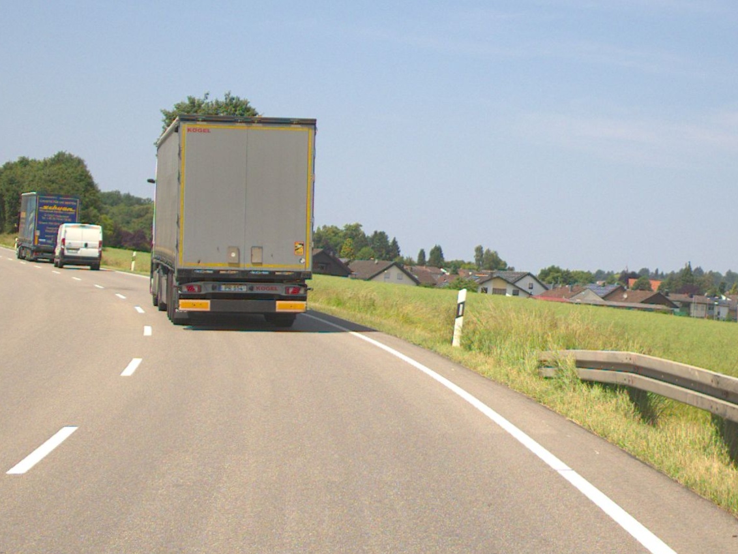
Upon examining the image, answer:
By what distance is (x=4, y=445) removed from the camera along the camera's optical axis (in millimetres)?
17546

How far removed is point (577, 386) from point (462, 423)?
14.0 feet

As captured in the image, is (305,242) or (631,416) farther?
(305,242)

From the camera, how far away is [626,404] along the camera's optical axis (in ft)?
68.7

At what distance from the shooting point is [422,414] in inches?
840

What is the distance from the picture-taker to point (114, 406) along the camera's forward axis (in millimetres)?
21848

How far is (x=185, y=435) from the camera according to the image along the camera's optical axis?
1855cm

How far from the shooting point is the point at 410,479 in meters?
15.3

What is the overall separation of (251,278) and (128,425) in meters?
24.9

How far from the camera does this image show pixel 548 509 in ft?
44.5

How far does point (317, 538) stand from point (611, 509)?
2.22 m

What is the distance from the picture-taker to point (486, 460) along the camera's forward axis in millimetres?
16682

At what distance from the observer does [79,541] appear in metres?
11.9

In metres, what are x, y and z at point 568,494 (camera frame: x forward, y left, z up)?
(14.33, -1.28, -1.39)

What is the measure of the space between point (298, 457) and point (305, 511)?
3594 millimetres

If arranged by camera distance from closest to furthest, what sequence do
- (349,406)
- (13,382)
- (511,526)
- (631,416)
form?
(511,526) → (631,416) → (349,406) → (13,382)

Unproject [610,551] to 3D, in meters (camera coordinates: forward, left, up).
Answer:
(11.58, -1.26, -1.42)

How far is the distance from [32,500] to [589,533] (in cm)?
359

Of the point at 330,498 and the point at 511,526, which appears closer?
the point at 511,526

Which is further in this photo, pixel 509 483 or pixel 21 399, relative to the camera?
pixel 21 399

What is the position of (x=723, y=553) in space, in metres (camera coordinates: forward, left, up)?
(11.58, -1.84, -1.42)

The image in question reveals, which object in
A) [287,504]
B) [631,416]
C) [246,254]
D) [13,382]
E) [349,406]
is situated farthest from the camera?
[246,254]

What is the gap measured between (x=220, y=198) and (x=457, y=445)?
2292 cm
